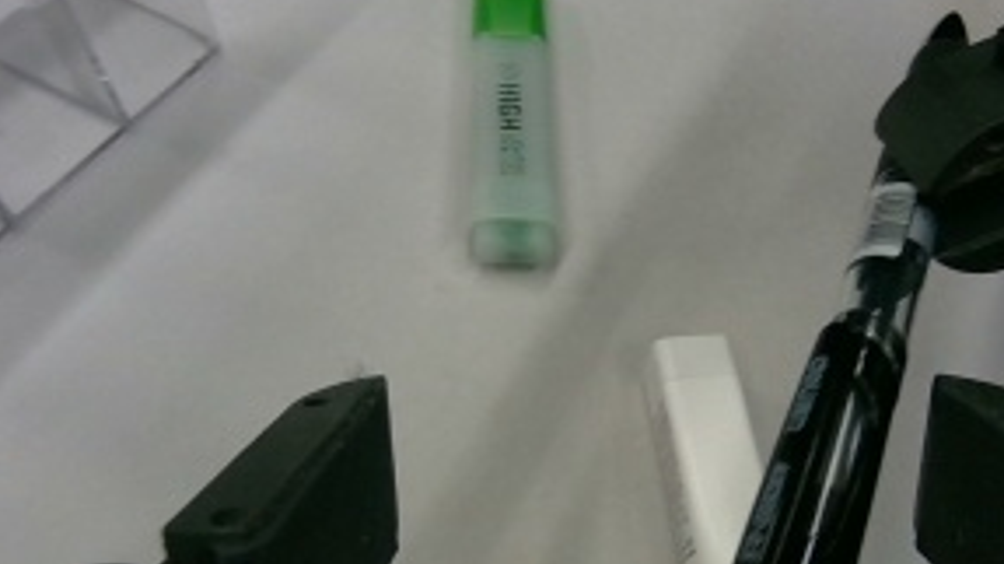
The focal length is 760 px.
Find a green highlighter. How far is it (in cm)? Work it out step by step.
Position in the image: (512, 232)
Edge pixels: (474, 112), (550, 112)
Span in pixels = 550 − 474 = 76 px
True span ≈ 2.2 cm
Depth = focal length × true span / span in pixels = 760 × 2.2 / 76 = 22.0 cm
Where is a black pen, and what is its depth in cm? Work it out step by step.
Position in the image: (813, 506)
Edge pixels: (770, 463), (871, 488)
Span in pixels = √((871 − 770)² + (488 − 463)²) = 104 px
True span ≈ 1.4 cm
Depth = focal length × true span / span in pixels = 760 × 1.4 / 104 = 10.2 cm
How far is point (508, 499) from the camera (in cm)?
18.0
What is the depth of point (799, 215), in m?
0.24
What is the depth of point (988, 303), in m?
0.23
